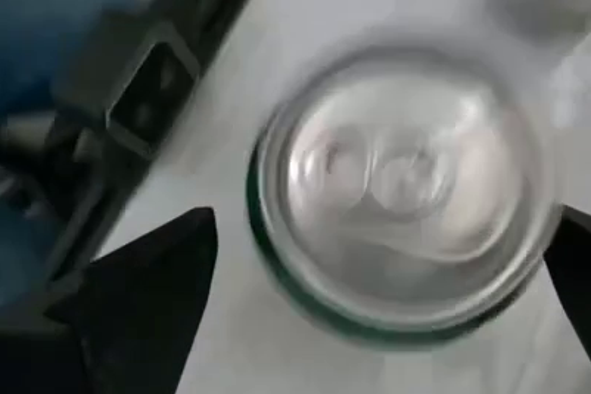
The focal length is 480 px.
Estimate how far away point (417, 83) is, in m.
0.097
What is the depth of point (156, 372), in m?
0.080
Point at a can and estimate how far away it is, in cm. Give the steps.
Location: (401, 207)
Endpoints: (318, 70), (487, 319)
Span in the image = sqrt((487 - 318)^2 + (319 - 70)^2) = 301 px
Actual span ≈ 5.8 cm
Depth = focal length * actual span / span in the image = 480 * 5.8 / 301 = 9.2 cm
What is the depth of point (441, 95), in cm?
9.6
